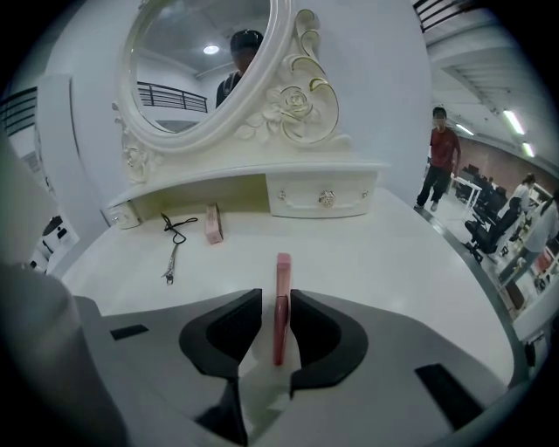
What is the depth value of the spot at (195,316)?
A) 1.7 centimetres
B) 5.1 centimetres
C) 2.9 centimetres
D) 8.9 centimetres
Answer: B
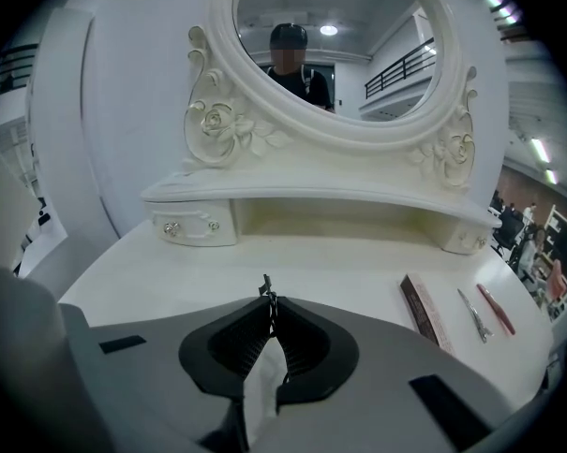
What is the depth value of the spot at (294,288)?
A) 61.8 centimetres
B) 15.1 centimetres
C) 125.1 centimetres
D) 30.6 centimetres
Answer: B
